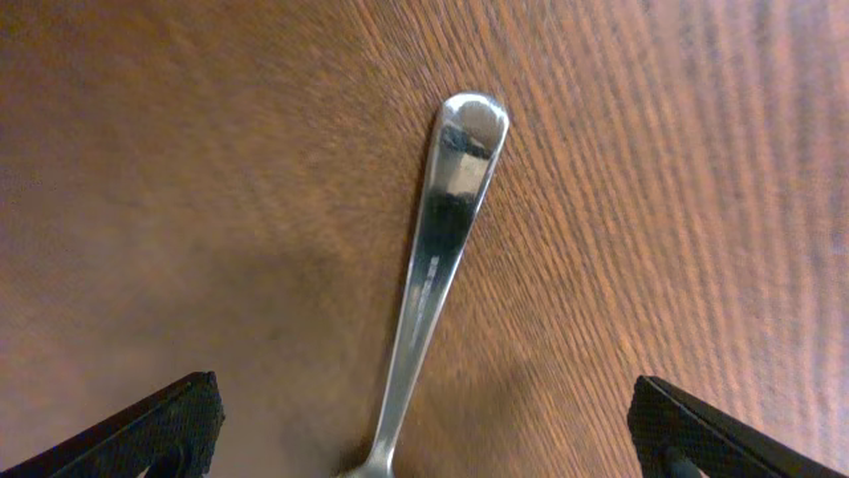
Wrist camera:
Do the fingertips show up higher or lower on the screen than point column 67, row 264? lower
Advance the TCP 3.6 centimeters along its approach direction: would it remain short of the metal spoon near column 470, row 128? yes
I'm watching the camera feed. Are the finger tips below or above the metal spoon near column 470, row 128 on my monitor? below
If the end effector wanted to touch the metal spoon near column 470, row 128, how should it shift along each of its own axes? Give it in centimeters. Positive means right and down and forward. (1.4, -4.9, 5.0)
